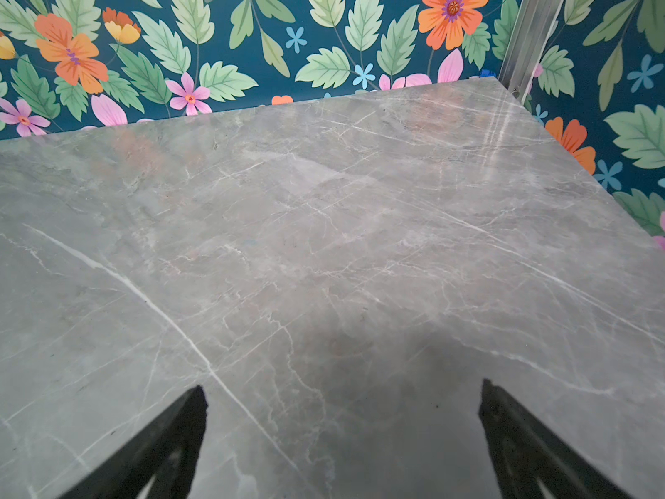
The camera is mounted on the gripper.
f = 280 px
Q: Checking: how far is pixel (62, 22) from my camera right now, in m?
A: 0.344 meters
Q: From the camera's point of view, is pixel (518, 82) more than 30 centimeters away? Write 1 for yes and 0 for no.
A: 1
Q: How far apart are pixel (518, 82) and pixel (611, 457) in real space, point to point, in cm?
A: 43.2 centimeters
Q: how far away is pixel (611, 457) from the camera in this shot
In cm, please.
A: 13.4 centimeters
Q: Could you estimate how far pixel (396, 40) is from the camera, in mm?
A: 370 millimeters
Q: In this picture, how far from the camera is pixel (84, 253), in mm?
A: 256 millimeters
